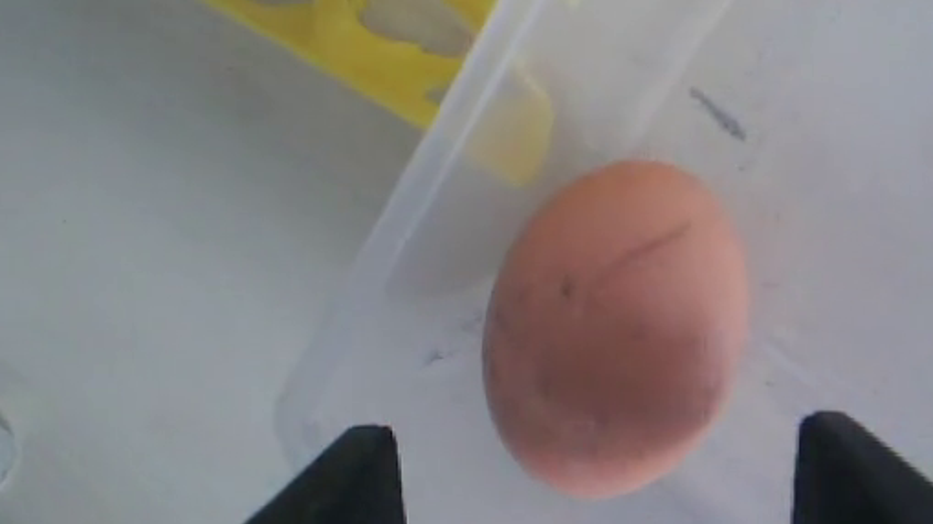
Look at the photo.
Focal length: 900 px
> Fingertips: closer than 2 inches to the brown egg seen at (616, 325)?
yes
